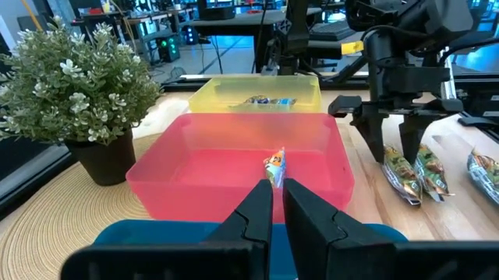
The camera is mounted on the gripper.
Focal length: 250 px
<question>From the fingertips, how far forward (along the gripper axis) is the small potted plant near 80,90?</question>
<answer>8.0 in</answer>
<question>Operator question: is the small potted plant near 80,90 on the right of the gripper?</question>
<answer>No</answer>
